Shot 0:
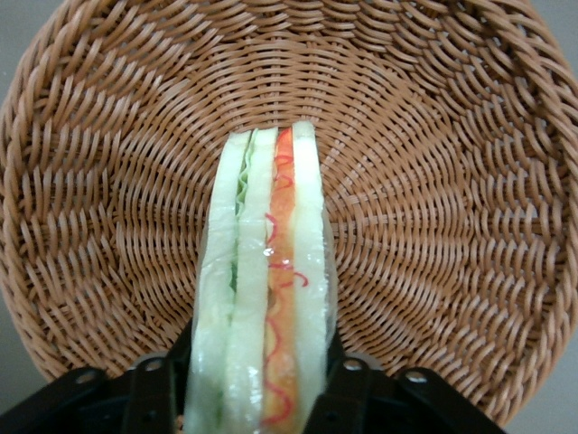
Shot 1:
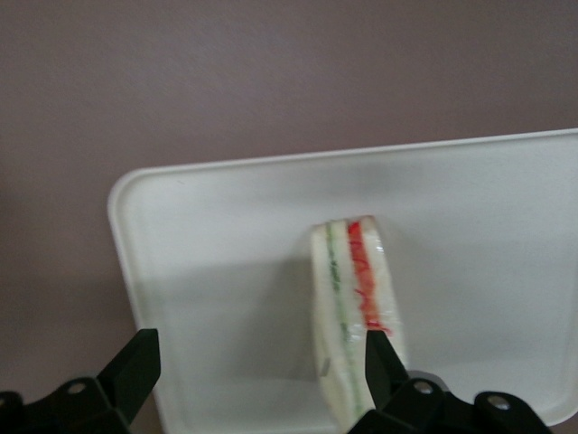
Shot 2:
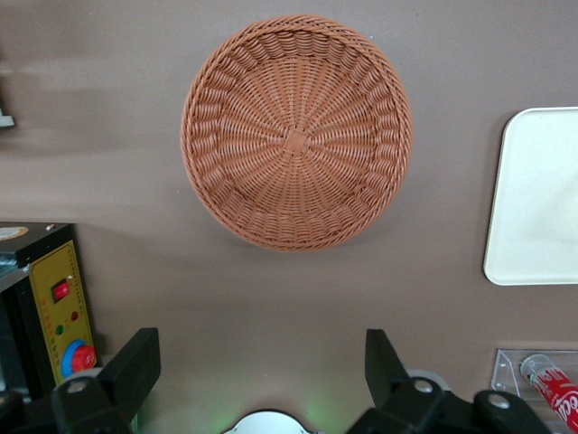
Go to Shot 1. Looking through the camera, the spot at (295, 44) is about 23.5 centimeters away.
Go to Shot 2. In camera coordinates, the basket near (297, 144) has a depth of 48.6 centimeters.
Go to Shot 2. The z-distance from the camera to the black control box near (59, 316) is 49.9 centimeters.
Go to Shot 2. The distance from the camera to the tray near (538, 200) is 51.2 centimeters.
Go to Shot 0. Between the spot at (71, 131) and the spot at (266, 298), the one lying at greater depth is the spot at (71, 131).
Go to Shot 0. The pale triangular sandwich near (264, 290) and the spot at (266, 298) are 0.4 centimeters apart.
